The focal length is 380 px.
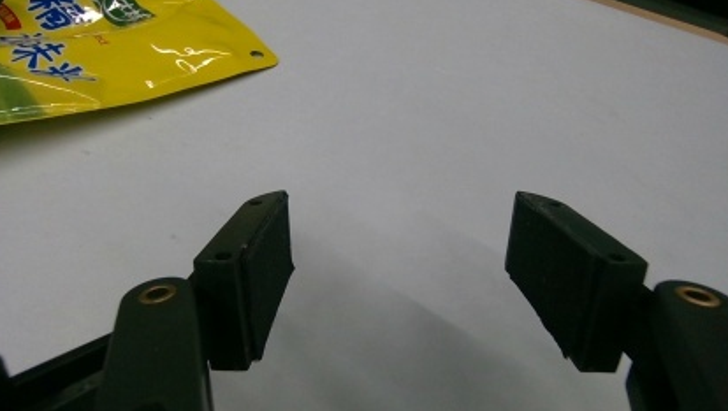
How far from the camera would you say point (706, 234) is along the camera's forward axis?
154 millimetres

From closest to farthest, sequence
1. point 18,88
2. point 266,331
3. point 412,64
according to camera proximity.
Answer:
point 266,331
point 18,88
point 412,64

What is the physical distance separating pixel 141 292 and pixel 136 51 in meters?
0.15

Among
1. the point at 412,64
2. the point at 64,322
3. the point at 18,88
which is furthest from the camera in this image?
the point at 412,64

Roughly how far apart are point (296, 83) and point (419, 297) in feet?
0.39

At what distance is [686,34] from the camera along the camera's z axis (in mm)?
286

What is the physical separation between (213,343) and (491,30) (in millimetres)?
250

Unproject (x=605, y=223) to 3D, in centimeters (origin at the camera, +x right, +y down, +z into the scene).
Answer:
(9.6, 0.7, 15.1)

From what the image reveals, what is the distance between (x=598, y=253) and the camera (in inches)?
2.68

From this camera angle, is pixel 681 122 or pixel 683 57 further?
pixel 683 57

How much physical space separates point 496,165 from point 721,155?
129 millimetres

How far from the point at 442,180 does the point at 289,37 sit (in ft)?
0.40

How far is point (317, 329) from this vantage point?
4.33 inches

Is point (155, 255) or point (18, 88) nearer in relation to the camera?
point (155, 255)

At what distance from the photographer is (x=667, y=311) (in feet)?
0.19

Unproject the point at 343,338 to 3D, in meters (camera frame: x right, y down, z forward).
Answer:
(-0.006, 0.038, 0.109)

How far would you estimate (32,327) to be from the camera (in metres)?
0.10

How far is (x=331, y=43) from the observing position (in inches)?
8.24

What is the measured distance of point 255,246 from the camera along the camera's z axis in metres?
0.07

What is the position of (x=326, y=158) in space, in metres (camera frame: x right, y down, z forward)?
(-0.015, -0.019, 0.153)

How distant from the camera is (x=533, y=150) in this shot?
174 millimetres

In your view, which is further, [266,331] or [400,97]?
[400,97]

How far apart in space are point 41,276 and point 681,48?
381mm
